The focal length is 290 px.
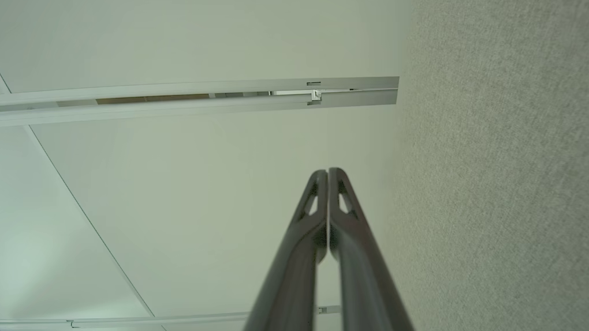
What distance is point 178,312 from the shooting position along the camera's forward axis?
1.279 m

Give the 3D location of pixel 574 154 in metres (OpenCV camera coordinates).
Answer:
(0.137, -0.005, 0.125)

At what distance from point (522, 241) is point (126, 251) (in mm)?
1181

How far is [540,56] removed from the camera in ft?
0.456

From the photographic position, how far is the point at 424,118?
0.950ft

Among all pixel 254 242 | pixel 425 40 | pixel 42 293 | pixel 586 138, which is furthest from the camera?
pixel 42 293

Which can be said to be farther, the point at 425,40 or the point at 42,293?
the point at 42,293

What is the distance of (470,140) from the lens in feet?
0.682

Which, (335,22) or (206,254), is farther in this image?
(206,254)

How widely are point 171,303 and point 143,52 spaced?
1.019 metres

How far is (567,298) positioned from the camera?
134 mm

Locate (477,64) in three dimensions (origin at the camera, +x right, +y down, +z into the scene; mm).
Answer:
(134, -74, 193)

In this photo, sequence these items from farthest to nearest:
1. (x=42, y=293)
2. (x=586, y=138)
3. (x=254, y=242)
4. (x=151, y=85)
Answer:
(x=42, y=293), (x=254, y=242), (x=151, y=85), (x=586, y=138)

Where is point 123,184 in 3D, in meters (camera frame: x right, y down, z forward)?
(-0.504, 0.057, 0.882)

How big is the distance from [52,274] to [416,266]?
1.348 metres

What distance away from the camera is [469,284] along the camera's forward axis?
22.1cm

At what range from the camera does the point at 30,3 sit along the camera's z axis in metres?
0.612

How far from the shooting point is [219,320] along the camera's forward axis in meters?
1.322

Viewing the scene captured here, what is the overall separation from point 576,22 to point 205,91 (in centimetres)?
69.6

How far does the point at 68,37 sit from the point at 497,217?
34.10 inches

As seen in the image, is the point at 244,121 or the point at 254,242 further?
the point at 254,242

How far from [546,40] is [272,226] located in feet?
3.032

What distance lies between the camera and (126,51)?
670 mm
